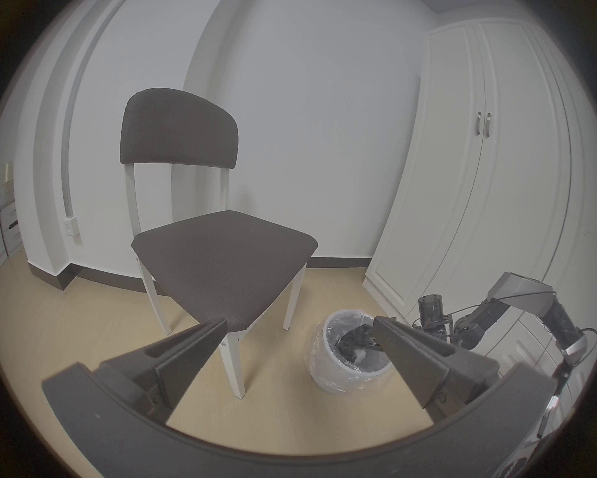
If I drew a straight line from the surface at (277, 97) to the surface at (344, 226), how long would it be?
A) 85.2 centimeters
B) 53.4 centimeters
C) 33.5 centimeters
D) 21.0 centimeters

A

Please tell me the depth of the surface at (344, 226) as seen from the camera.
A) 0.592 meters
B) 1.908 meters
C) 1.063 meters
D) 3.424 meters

C

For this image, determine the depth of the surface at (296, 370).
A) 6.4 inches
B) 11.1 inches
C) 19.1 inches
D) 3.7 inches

C

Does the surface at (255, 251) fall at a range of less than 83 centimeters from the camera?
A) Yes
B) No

A

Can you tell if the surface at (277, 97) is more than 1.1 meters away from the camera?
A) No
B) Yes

A

